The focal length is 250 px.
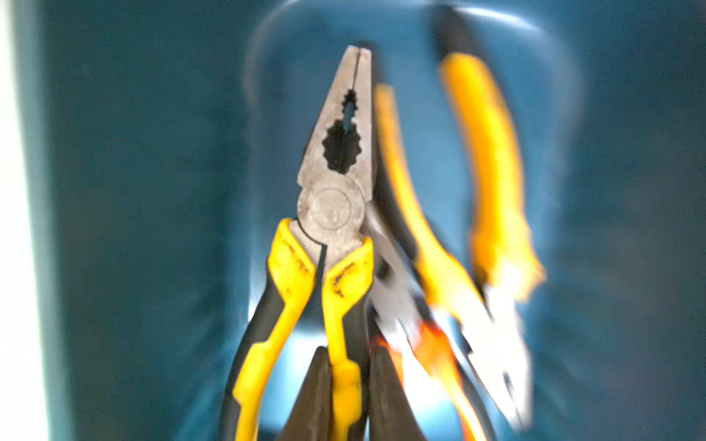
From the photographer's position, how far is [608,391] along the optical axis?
8.4 cm

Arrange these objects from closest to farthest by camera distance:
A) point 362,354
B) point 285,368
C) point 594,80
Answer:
point 362,354
point 594,80
point 285,368

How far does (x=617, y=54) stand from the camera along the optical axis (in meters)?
0.085

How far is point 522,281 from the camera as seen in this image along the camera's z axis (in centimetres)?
10.6

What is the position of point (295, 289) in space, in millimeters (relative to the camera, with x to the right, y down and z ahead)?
(-18, 20, 76)

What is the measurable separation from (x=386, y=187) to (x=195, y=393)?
0.353ft

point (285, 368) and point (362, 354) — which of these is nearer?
point (362, 354)

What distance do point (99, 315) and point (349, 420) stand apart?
2.62 inches

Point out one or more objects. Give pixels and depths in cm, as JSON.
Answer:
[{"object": "yellow pliers", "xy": [332, 213], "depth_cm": 7.9}]

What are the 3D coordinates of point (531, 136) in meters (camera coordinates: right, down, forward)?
(0.079, -0.034, 0.108)

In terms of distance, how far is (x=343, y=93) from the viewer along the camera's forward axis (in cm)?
8.5

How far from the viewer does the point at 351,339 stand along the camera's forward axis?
73mm

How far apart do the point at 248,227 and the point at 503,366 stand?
0.128 meters

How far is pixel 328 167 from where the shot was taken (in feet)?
0.274

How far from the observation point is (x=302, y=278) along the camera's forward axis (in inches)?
3.02

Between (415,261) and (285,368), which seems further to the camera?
(285,368)

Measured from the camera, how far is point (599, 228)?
90mm

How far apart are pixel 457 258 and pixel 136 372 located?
12.4 centimetres
